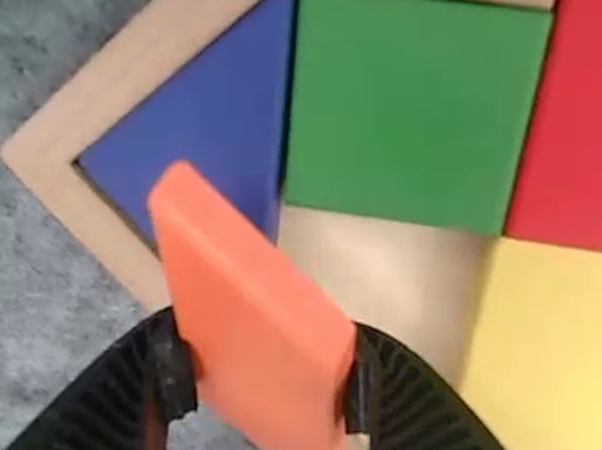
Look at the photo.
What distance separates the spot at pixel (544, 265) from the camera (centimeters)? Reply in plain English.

The spot at pixel (544, 265) sits about 11.8 cm away.

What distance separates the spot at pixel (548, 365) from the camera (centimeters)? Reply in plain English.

The spot at pixel (548, 365) sits about 12.6 cm away.

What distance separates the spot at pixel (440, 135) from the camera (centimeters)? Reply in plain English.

The spot at pixel (440, 135) sits about 11.0 cm away.

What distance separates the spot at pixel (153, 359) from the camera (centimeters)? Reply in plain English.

The spot at pixel (153, 359) sits about 11.0 cm away.

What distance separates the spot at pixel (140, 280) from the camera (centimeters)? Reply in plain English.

The spot at pixel (140, 280) sits about 13.3 cm away.

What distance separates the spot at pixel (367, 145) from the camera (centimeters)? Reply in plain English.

The spot at pixel (367, 145) sits about 11.3 cm away.

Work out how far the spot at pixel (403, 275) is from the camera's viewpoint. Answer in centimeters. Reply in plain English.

Roughly 13.1 cm.

